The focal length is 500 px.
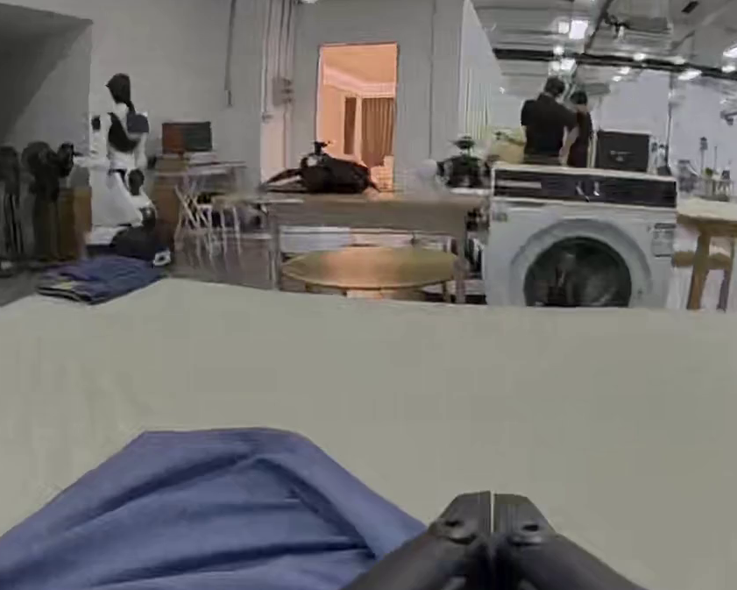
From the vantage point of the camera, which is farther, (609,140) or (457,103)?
(609,140)

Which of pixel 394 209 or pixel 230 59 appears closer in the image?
pixel 394 209

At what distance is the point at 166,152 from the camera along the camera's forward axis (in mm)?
5115

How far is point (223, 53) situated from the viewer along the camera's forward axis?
5912mm

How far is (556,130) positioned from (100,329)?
4.103 metres

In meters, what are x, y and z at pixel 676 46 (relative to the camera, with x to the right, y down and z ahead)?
(5.026, -4.329, 6.621)

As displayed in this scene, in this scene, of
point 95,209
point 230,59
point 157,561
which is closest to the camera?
point 157,561

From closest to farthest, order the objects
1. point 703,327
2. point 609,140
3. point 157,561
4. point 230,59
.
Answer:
point 157,561 < point 703,327 < point 230,59 < point 609,140

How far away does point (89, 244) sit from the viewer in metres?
3.651

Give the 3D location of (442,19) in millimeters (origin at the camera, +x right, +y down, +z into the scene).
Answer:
(800, -3546, 5757)

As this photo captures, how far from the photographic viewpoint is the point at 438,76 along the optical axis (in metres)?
5.954

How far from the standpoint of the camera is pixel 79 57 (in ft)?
14.069

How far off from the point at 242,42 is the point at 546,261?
5.790m

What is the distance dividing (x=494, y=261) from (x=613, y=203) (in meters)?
0.409

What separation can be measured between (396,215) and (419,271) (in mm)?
315

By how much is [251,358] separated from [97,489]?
35.7cm

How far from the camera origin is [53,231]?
168.44 inches

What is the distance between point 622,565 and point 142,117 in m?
4.252

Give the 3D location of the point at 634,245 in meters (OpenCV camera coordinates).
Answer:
(0.795, -0.148, 1.342)

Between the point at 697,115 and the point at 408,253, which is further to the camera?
the point at 697,115

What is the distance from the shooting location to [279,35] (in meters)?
5.975

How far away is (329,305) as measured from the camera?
104.9 cm

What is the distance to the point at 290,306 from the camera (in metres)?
1.039
